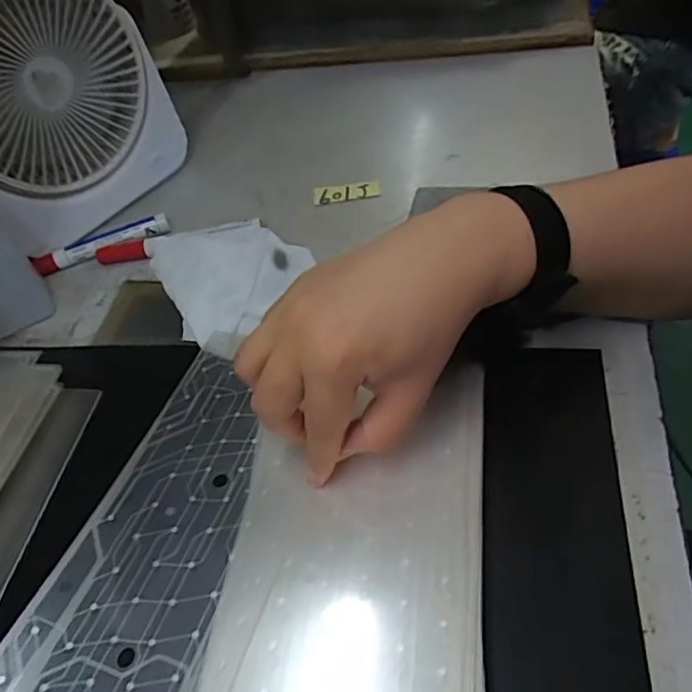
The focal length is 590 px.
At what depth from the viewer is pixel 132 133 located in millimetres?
518

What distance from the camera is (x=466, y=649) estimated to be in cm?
25.0

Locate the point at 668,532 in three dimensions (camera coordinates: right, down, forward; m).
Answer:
(0.156, 0.091, 0.290)

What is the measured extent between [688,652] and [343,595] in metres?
0.149

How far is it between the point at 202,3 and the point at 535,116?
39.2 cm

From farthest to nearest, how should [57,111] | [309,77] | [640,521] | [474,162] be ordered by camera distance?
1. [309,77]
2. [474,162]
3. [57,111]
4. [640,521]

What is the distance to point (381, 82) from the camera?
62.9 cm

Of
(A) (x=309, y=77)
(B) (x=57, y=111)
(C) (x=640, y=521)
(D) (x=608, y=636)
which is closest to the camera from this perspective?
(D) (x=608, y=636)

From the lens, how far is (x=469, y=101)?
594mm

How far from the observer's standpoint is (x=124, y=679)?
0.261 meters

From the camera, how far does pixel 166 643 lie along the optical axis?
26.8 centimetres

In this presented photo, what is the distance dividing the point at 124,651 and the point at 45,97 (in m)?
0.400

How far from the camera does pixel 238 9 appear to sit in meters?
0.662

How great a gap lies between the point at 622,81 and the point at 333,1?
65.0cm

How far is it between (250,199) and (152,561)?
0.347 metres

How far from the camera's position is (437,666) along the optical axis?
0.809 feet

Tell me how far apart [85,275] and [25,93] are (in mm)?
143

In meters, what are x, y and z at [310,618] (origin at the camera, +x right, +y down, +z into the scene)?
(-0.016, 0.123, 0.266)

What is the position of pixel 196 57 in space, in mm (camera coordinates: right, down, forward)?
(-184, -354, 727)

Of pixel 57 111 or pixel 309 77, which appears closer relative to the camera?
pixel 57 111

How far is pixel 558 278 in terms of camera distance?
0.982 ft

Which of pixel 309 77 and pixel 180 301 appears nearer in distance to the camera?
pixel 180 301

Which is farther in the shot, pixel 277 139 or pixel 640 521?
pixel 277 139
